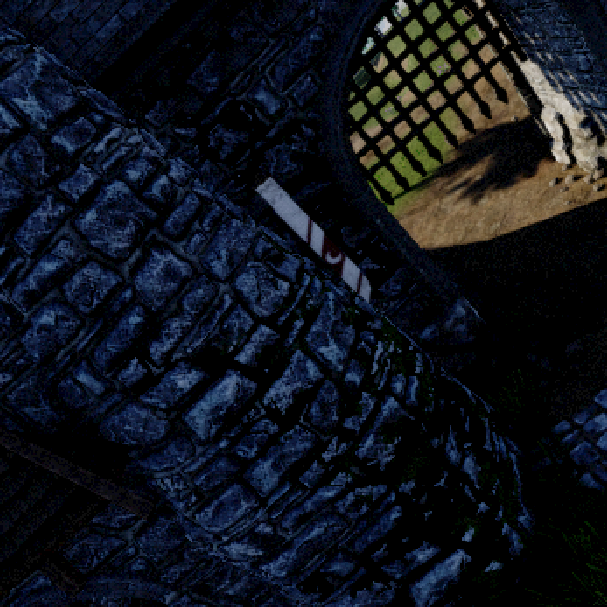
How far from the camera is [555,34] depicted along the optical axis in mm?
10352

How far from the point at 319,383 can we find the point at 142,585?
13.4 feet

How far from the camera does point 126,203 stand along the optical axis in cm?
601

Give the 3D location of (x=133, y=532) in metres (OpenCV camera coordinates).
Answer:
(-2.26, 3.06, 7.98)

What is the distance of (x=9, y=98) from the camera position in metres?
5.50

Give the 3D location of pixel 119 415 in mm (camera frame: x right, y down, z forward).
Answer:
(-2099, 1265, 6711)

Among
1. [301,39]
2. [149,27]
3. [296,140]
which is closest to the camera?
[149,27]

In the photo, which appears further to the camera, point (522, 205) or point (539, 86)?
point (522, 205)

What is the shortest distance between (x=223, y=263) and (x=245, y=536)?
3.52 meters

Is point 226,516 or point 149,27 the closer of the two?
point 226,516

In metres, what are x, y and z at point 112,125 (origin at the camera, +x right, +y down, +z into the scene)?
(-2.13, -2.02, 6.25)

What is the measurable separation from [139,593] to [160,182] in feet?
19.1

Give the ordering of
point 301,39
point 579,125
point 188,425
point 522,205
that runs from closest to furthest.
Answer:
point 188,425 < point 301,39 < point 579,125 < point 522,205

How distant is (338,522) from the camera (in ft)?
24.2

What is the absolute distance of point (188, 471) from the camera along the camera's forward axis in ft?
22.7

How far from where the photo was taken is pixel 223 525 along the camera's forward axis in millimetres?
7201

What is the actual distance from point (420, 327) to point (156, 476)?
580cm

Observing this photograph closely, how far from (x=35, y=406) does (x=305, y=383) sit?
126 inches

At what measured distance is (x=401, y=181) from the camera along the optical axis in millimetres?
12828

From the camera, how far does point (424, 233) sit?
16.8m

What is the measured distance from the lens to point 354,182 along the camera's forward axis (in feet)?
31.0

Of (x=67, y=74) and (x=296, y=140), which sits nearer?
(x=67, y=74)

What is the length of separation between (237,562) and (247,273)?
4.23 meters
